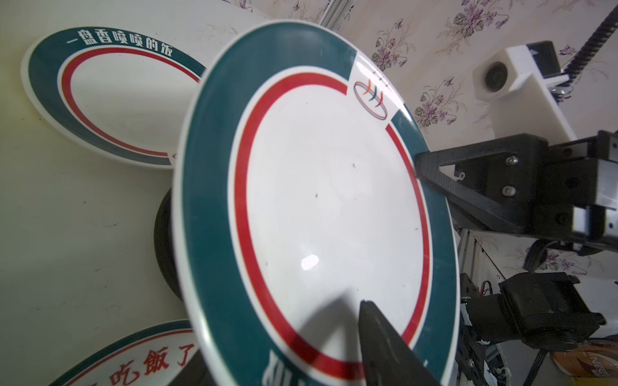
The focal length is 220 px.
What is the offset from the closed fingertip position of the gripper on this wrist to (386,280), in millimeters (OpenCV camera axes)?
(45, -5, 23)

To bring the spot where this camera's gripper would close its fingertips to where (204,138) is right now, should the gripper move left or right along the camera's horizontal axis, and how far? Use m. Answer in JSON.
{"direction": "left", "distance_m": 0.028}

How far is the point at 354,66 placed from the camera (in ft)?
0.445

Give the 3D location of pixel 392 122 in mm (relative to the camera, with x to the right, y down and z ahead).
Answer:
(63, -46, 156)

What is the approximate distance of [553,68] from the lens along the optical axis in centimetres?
16.5

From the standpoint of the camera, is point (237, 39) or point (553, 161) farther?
point (553, 161)

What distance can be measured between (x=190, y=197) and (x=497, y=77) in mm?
243

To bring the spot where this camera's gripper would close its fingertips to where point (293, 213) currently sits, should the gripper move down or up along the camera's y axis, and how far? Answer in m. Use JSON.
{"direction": "up", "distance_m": 0.042}

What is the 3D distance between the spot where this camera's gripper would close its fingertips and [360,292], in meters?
0.029

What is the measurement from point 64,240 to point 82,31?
0.667 ft

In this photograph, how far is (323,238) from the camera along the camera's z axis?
9.9 centimetres

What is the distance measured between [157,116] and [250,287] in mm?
245

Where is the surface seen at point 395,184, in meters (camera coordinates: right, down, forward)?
(0.061, -0.004, 0.146)

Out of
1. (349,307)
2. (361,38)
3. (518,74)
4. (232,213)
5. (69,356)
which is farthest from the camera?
(361,38)

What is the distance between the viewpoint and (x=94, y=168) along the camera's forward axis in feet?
0.603

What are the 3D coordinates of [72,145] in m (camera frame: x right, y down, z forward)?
(-0.196, -0.035, 0.183)

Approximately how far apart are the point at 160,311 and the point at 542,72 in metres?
0.335

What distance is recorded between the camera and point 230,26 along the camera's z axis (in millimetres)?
424

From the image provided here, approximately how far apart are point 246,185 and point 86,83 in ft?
0.817

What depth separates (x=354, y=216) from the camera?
0.116 meters

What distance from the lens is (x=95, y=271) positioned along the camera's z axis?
0.154m

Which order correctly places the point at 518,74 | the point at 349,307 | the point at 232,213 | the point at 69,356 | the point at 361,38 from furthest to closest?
the point at 361,38 > the point at 518,74 > the point at 69,356 > the point at 349,307 > the point at 232,213

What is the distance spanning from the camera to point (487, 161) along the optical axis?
6.66 inches

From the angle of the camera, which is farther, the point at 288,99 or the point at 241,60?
the point at 288,99

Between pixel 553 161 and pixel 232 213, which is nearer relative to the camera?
pixel 232 213

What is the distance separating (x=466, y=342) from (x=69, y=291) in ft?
1.560

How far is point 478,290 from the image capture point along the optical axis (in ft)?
1.466
